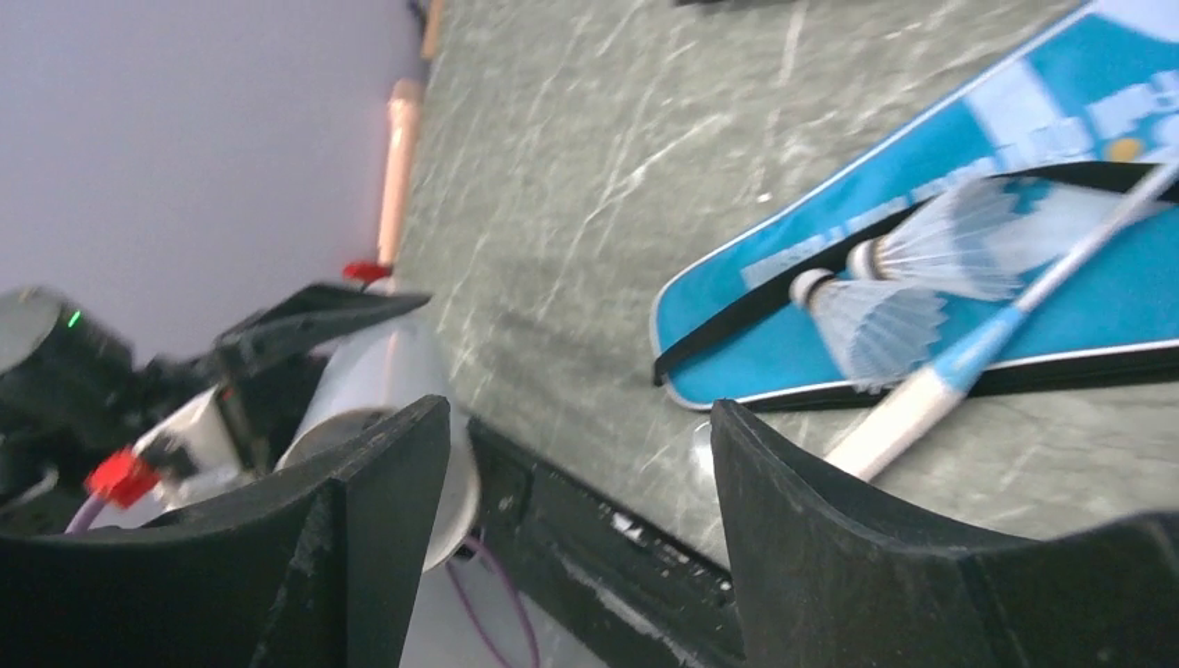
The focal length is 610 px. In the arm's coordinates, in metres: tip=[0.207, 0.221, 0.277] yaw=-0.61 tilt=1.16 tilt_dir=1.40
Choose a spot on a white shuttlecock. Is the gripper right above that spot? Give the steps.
White shuttlecock: pixel (877, 316)
Where the gripper would land: (910, 401)
Error right in the image: about -0.006 m
Error up in the image: about 0.043 m
Image right, in the arm's axes = (cos(yaw), sin(yaw)) = (cos(-0.61), sin(-0.61)) = (0.820, -0.573)
Image up, in the arm's axes = (-sin(yaw), cos(yaw)) = (0.573, 0.820)
Move = error right * image right + error up * image up = -0.006 * (0.820, -0.573) + 0.043 * (0.573, 0.820) = (0.020, 0.039) m
New position = tip + move = (0.207, 0.221) + (0.020, 0.039) = (0.227, 0.260) m
Distance to move = sqrt(0.020^2 + 0.039^2) = 0.044 m
Lined up (within 0.02 m)? 0.044 >= 0.02, so no
